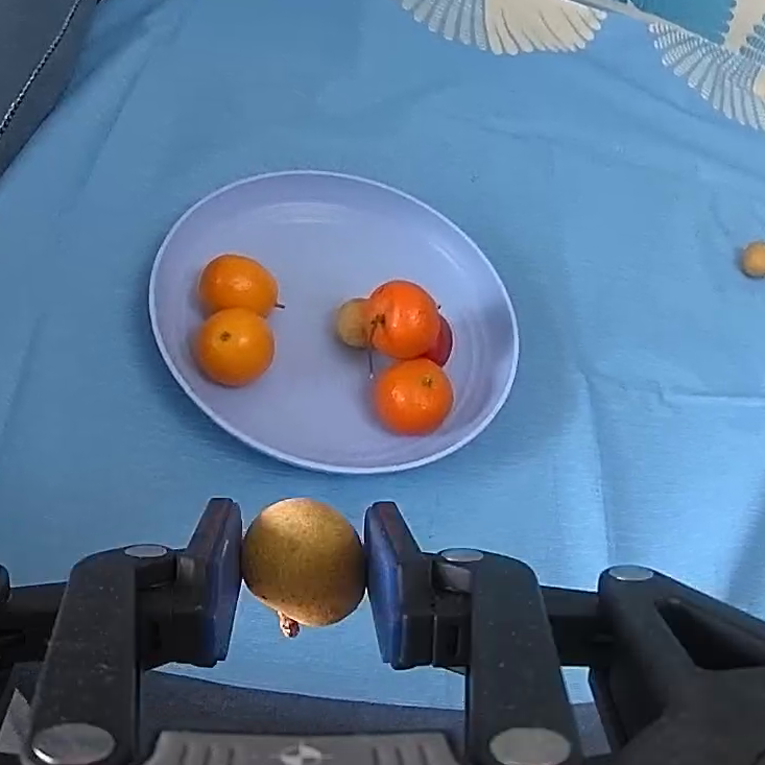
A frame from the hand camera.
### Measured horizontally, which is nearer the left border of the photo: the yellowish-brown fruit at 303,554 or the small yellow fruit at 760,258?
the yellowish-brown fruit

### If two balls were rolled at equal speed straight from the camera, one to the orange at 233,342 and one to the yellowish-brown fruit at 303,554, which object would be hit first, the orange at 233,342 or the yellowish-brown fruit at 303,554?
the yellowish-brown fruit

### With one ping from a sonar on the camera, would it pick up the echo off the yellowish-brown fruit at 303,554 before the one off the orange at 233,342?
yes

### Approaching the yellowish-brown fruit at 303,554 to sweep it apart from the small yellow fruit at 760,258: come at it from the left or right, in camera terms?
right

